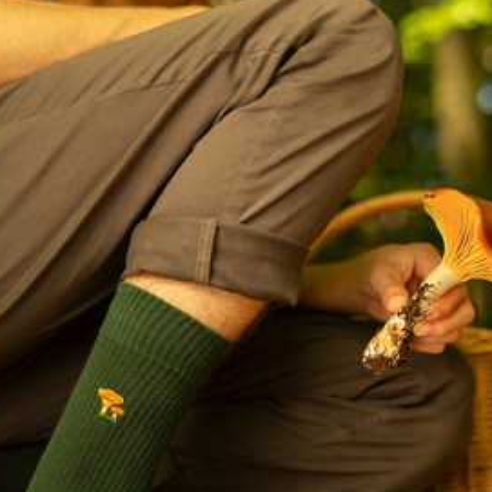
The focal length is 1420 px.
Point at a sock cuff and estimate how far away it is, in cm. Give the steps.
Position in the image: (164, 333)
Edges: (111, 305), (218, 364)
Size in pixels = √((218 − 111)² + (364 − 305)²) = 122 px
True size ≈ 8.5 cm
Depth = focal length × true size ÷ size in pixels = 1420 × 8.5 ÷ 122 = 98.9 cm
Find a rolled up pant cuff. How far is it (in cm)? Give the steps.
Position in the image: (220, 256)
Edges: (131, 240), (300, 271)
Size in pixels = √((300 − 131)² + (271 − 240)²) = 172 px
True size ≈ 12.0 cm
Depth = focal length × true size ÷ size in pixels = 1420 × 12.0 ÷ 172 = 99.1 cm
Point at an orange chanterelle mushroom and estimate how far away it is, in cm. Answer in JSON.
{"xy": [463, 262], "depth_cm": 109.4}
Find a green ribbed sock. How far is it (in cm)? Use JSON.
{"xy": [113, 436], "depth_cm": 99.8}
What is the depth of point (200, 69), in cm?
104.8
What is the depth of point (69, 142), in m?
1.05
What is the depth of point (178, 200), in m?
1.01
